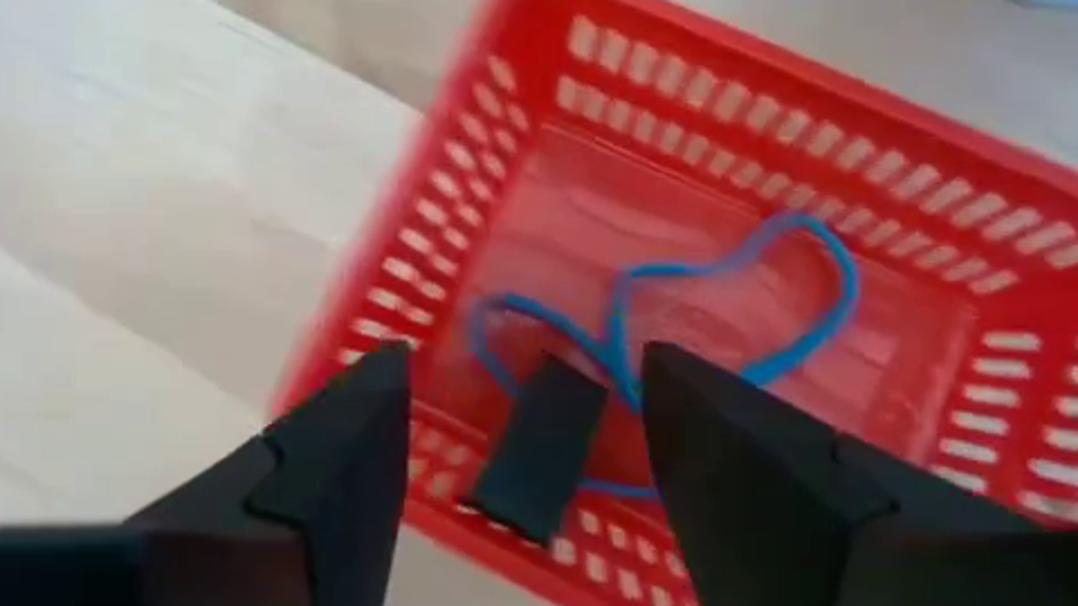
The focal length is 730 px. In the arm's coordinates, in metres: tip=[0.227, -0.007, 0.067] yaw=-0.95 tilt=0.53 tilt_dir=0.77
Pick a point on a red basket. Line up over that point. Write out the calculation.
Red basket: at (423, 254)
Going straight down, the gripper lands at: (535, 375)
Gap right in the image ~ -0.024 m
Gap up in the image ~ 0.026 m
Image right, in the arm's axes = (cos(yaw), sin(yaw)) = (cos(-0.95), sin(-0.95)) = (0.582, -0.813)
Image up, in the arm's axes = (-sin(yaw), cos(yaw)) = (0.813, 0.582)
Move = gap right * image right + gap up * image up = -0.024 * (0.582, -0.813) + 0.026 * (0.813, 0.582) = (0.007, 0.035) m
Goal = tip + move = (0.227, -0.007) + (0.007, 0.035) = (0.234, 0.028) m
Length of the move = sqrt(0.007**2 + 0.035**2) = 0.036 m
Lined up before moving (within 0.02 m)? 0.036 >= 0.02, so no
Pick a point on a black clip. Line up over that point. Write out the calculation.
Black clip: at (542, 454)
Going straight down, the gripper lands at: (535, 375)
Gap right in the image ~ 0.001 m
Gap up in the image ~ -0.017 m
Image right, in the arm's axes = (cos(yaw), sin(yaw)) = (cos(-0.95), sin(-0.95)) = (0.582, -0.813)
Image up, in the arm's axes = (-sin(yaw), cos(yaw)) = (0.813, 0.582)
Move = gap right * image right + gap up * image up = 0.001 * (0.582, -0.813) + (-0.017) * (0.813, 0.582) = (-0.013, -0.011) m
Goal = tip + move = (0.227, -0.007) + (-0.013, -0.011) = (0.214, -0.018) m
Length of the move = sqrt((-0.013)**2 + (-0.011)**2) = 0.017 m
Lined up before moving (within 0.02 m)? 0.017 < 0.02, so yes
